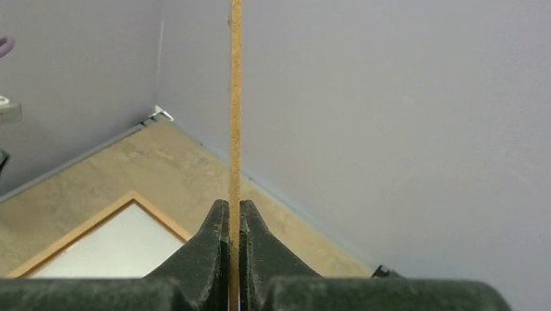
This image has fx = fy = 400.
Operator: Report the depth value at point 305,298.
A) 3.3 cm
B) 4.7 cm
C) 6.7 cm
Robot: A
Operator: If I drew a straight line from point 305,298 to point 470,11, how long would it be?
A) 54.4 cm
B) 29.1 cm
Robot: A
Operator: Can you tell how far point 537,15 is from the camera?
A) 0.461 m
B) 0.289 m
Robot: A
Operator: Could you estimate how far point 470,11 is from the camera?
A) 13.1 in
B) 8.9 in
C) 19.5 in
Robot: C
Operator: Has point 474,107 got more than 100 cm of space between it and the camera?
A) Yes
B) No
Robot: B
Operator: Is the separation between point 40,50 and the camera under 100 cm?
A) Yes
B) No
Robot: A
